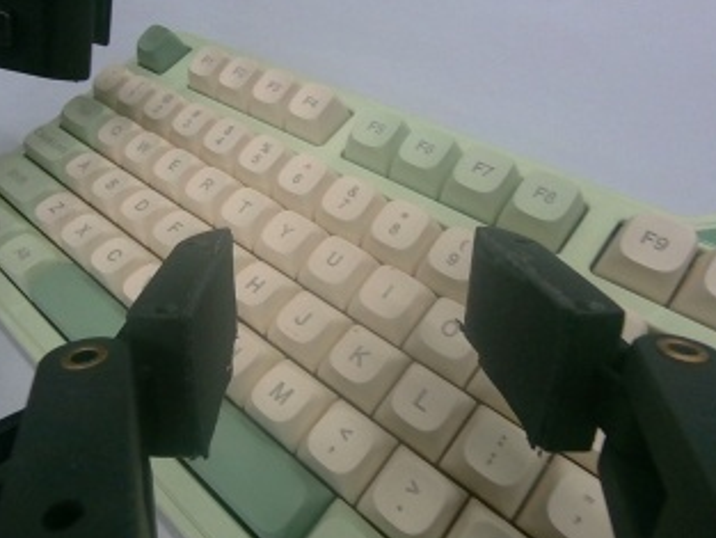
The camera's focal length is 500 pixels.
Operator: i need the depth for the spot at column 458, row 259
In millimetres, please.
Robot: 134 mm
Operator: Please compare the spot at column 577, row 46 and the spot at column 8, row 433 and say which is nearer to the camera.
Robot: the spot at column 8, row 433
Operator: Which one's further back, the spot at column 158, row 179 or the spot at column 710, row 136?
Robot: the spot at column 710, row 136
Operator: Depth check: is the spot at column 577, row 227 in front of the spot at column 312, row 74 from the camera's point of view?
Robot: yes
